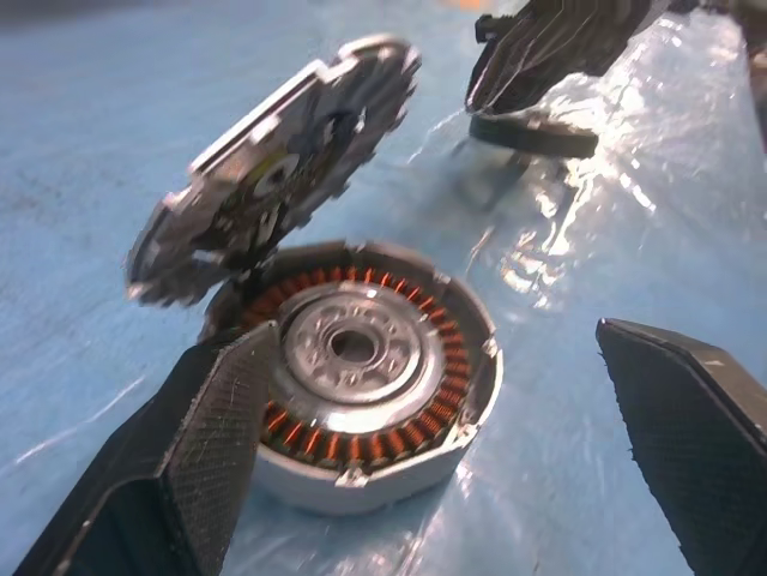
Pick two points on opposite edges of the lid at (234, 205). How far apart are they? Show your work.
True size ≈ 8.6 cm
Endpoints: (130, 295), (415, 49)
Size in the image = √((415 - 130)² + (295 - 49)²) = 376 px
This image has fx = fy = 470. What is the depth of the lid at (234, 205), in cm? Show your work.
Depth = focal length × true size / size in the image = 470 × 8.6 / 376 = 10.8 cm
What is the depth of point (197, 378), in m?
0.071
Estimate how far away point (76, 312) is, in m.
0.179
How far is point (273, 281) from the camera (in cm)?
16.2
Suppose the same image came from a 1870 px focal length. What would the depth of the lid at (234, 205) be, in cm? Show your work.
Depth = focal length × true size / size in the image = 1870 × 8.6 / 376 = 42.8 cm
